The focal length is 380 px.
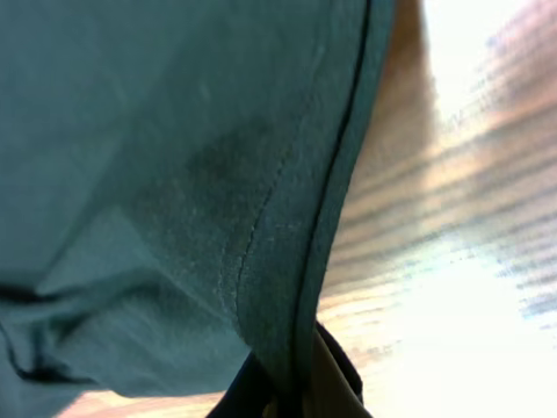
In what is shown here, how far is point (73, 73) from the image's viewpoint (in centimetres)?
20.1

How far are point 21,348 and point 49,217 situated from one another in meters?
0.156

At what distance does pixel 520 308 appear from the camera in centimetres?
14.4

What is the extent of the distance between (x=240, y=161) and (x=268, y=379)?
12.5 cm

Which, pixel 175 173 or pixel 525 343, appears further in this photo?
pixel 175 173

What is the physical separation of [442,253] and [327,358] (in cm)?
9.7

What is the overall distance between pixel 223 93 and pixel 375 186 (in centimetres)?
8.0

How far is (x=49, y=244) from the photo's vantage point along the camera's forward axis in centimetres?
27.3

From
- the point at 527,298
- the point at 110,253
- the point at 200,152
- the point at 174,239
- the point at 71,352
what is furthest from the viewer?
the point at 71,352

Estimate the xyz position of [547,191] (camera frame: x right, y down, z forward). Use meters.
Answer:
(0.092, -0.006, 0.125)

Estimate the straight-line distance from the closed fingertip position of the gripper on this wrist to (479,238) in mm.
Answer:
91

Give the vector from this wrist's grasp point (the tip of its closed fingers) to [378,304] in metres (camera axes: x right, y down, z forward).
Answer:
(0.044, 0.010, 0.077)

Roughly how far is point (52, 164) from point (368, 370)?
0.224 m

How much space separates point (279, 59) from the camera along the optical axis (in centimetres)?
15.5

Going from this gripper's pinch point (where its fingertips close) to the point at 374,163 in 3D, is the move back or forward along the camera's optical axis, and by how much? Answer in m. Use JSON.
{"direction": "forward", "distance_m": 0.053}

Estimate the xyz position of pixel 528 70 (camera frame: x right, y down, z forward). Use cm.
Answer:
(7.9, -4.4, 11.5)

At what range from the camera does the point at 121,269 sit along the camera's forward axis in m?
0.244

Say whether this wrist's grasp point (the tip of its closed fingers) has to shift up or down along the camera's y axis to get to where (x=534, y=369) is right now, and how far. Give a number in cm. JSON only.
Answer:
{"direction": "down", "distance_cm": 3.2}

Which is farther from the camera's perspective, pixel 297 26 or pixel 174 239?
pixel 174 239

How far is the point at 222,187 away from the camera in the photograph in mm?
187

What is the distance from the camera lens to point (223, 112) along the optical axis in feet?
0.572

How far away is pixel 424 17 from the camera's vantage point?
0.408 ft

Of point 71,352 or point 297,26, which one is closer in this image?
point 297,26

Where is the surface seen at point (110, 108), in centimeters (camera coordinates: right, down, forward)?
(-8.9, -5.4, 20.2)

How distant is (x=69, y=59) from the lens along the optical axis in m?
0.198

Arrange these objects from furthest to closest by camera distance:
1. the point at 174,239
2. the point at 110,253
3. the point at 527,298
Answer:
the point at 110,253 > the point at 174,239 > the point at 527,298
